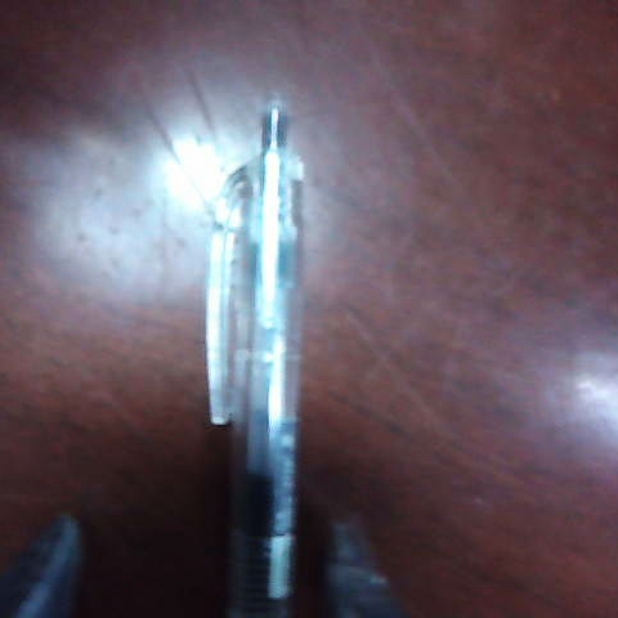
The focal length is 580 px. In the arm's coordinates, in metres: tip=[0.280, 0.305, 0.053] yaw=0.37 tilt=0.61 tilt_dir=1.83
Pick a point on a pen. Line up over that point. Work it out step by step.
Pen: at (265, 374)
Spot straight below the gripper: (200, 515)
Gap right in the picture ≈ 0.011 m
Gap up in the picture ≈ 0.026 m
Picture right, in the arm's axes = (cos(yaw), sin(yaw)) = (cos(0.37), sin(0.37)) = (0.932, 0.362)
Picture up, in the arm's axes = (-sin(yaw), cos(yaw)) = (-0.362, 0.932)
Move = gap right * picture right + gap up * picture up = 0.011 * (0.932, 0.362) + 0.026 * (-0.362, 0.932) = (0.001, 0.028) m
Target = tip + move = (0.280, 0.305) + (0.001, 0.028) = (0.281, 0.333) m
Length of the move = sqrt(0.001^2 + 0.028^2) = 0.028 m
Lined up before moving (within 0.02 m)? 0.028 >= 0.02, so no
